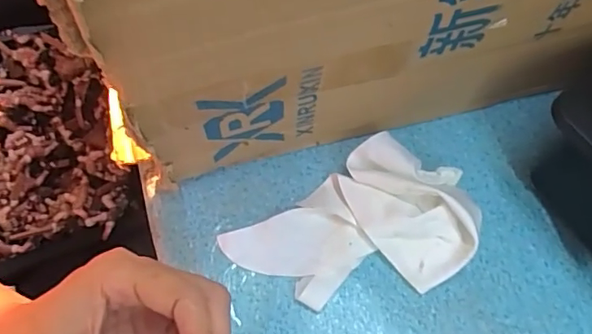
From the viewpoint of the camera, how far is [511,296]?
1.125ft

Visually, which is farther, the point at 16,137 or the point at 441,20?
the point at 16,137

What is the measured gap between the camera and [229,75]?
25.7 cm

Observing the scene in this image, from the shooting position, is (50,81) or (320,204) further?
(50,81)

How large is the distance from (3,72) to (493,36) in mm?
614

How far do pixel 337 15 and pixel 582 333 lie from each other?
0.259 m

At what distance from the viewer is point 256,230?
0.351 m

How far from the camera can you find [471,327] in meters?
0.333

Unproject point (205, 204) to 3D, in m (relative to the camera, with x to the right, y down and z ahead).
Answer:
(-0.064, 0.026, 0.365)

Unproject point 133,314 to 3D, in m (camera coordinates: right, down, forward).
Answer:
(-0.078, 0.071, 0.249)

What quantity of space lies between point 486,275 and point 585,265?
69mm

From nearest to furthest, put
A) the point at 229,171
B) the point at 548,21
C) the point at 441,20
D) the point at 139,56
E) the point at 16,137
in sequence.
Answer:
the point at 139,56 < the point at 441,20 < the point at 548,21 < the point at 229,171 < the point at 16,137

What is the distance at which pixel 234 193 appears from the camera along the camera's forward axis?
368mm

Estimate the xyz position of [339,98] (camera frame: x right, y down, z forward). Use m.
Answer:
(0.027, -0.043, 0.324)

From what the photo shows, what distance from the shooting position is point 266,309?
0.335 metres

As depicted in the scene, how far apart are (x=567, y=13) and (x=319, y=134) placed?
16.9 centimetres

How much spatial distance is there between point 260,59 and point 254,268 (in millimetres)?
151

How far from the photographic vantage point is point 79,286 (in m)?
0.225

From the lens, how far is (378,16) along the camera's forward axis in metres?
0.251

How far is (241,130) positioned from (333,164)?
86 mm

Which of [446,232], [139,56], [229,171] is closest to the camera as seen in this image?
[139,56]

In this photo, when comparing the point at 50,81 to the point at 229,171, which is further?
the point at 50,81

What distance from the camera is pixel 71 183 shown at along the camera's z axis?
592mm
